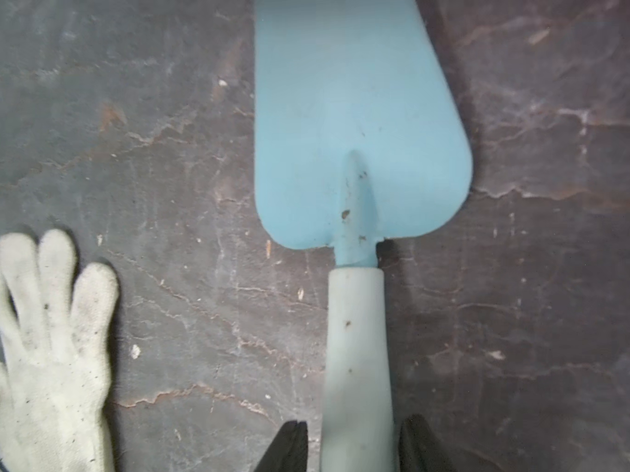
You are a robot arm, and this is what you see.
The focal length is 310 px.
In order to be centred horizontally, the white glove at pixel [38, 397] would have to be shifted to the right.
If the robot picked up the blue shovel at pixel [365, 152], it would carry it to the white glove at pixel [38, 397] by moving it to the left in the frame.
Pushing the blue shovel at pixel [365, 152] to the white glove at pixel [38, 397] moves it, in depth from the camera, farther
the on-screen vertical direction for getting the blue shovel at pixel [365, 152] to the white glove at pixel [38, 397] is down
